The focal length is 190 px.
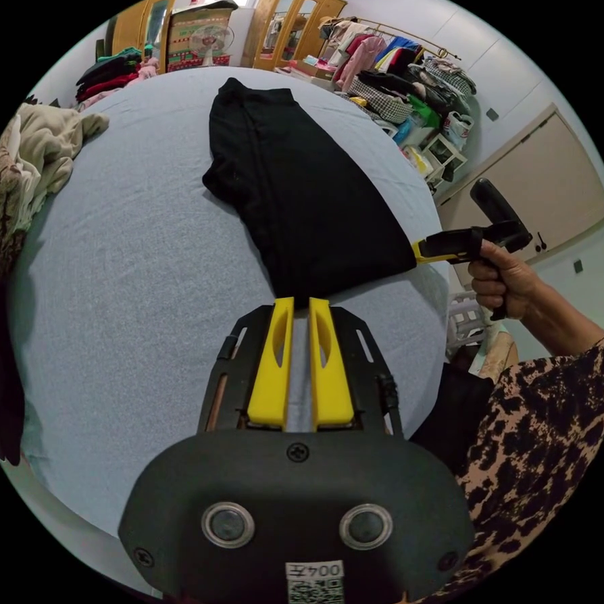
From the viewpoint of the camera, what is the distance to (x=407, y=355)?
22.2cm

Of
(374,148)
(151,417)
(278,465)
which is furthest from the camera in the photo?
(374,148)

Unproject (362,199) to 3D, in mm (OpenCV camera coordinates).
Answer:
(87, -146, 243)

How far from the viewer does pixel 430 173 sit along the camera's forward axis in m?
1.24

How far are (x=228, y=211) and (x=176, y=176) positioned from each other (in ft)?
0.33

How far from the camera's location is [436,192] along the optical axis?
1522 mm

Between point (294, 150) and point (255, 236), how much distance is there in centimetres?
17.5

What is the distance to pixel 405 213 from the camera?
300mm

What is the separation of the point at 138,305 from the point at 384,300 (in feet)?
0.90

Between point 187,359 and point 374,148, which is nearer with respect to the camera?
point 187,359

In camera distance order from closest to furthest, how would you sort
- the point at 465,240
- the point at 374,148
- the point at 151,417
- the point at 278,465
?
1. the point at 278,465
2. the point at 151,417
3. the point at 465,240
4. the point at 374,148

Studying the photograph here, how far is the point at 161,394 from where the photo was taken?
0.13 meters

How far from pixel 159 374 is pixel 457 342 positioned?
1.96m

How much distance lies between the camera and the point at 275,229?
0.19 metres

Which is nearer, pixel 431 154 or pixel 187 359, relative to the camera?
pixel 187 359

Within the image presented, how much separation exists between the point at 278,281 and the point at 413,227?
0.907 ft

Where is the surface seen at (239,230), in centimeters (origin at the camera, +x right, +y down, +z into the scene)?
(-6.8, -7.8, 19.5)

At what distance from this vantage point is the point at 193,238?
0.18 m

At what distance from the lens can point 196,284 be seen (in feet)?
0.55

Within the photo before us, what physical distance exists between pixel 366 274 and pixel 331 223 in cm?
7.3

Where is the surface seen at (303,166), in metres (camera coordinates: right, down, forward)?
(0.002, -0.191, 0.230)

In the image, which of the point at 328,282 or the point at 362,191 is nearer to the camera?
the point at 328,282

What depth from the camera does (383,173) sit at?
317 millimetres
